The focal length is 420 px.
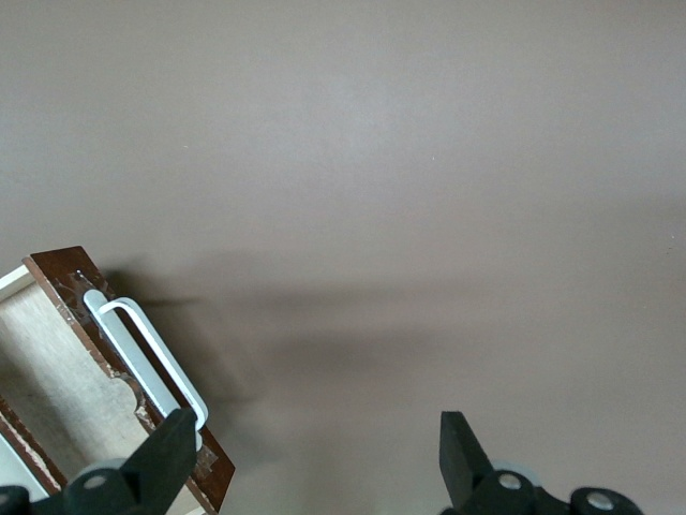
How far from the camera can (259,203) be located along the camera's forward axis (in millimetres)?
578

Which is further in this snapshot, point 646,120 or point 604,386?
point 604,386

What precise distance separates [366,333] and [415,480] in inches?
10.37

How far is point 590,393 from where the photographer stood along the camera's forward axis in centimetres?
63.1

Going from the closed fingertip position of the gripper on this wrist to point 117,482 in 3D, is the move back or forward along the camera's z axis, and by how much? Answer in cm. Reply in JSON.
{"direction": "back", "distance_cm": 6.2}

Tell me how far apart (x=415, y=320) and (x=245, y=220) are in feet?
0.927

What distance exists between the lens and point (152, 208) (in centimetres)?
58.1

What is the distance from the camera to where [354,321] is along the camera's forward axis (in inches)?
24.07

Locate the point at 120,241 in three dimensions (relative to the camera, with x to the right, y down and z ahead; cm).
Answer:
(-32.2, -3.1, 59.1)

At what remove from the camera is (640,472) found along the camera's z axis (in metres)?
0.658

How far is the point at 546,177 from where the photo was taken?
56.6 centimetres

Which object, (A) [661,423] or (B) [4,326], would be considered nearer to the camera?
(B) [4,326]

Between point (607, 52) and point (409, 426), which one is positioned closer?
point (607, 52)

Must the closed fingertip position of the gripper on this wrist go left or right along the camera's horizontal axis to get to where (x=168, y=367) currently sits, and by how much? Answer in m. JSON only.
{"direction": "left", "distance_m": 0.179}

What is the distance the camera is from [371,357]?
62.3 cm

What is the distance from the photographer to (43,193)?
1.897ft

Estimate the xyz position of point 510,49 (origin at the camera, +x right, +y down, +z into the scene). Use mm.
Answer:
(213, -276, 534)

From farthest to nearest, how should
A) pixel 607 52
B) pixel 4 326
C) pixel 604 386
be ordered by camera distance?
pixel 604 386, pixel 607 52, pixel 4 326

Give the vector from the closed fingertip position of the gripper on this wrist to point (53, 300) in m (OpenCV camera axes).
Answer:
(-0.269, -0.016, 0.233)

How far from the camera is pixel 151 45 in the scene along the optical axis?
1.765 ft

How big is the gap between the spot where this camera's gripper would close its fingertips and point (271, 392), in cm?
50.5

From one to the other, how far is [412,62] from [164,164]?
0.359 meters

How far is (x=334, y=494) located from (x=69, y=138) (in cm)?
66.1

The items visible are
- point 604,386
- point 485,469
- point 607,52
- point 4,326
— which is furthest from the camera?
point 604,386

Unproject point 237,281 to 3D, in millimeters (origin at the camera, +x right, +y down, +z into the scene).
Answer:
(-157, 26, 601)

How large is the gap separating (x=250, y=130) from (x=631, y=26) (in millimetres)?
508

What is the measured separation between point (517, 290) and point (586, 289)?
0.331 feet
